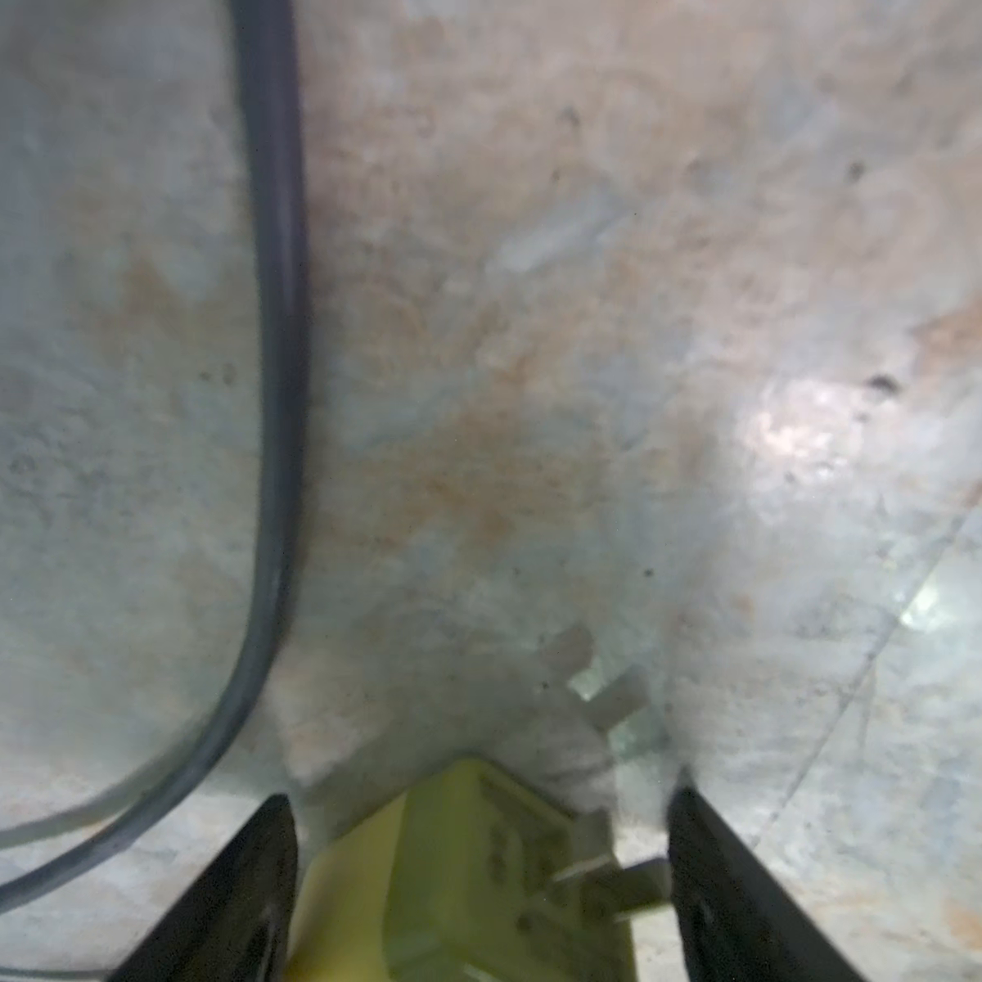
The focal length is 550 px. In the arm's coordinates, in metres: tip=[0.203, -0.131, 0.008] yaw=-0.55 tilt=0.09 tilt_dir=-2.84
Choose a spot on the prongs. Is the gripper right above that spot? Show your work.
Prongs: pixel (619, 891)
Spot straight below the gripper: (484, 805)
Gap right in the picture ≈ 0.022 m
Gap up in the picture ≈ -0.005 m
Picture right, in the arm's axes = (cos(yaw), sin(yaw)) = (cos(-0.55), sin(-0.55)) = (0.853, -0.523)
Picture up, in the arm's axes = (-sin(yaw), cos(yaw)) = (0.523, 0.853)
Move = gap right × picture right + gap up × picture up = 0.022 × (0.853, -0.523) + (-0.005) × (0.523, 0.853) = (0.016, -0.016) m
New position = tip + move = (0.203, -0.131) + (0.016, -0.016) = (0.219, -0.147) m
Distance to move = √(0.016² + (-0.016)²) = 0.023 m
Lined up (within 0.02 m)? 0.023 ≥ 0.02, so no
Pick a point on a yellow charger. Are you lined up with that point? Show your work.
Yellow charger: pixel (475, 876)
Spot straight below the gripper: (484, 805)
Gap right in the picture ≈ 0.000 m
Gap up in the picture ≈ 0.014 m (as if seen from straight overhead; perspective puts the point's pixel below the landing spot)
Picture right, in the arm's axes = (cos(yaw), sin(yaw)) = (cos(-0.55), sin(-0.55)) = (0.853, -0.523)
Picture up, in the arm's axes = (-sin(yaw), cos(yaw)) = (0.523, 0.853)
Move = gap right × picture right + gap up × picture up = 0.000 × (0.853, -0.523) + 0.014 × (0.523, 0.853) = (0.007, 0.012) m
New position = tip + move = (0.203, -0.131) + (0.007, 0.012) = (0.210, -0.119) m
Distance to move = √(0.007² + 0.012²) = 0.014 m
Lined up (within 0.02 m)? 0.014 < 0.02, so yes
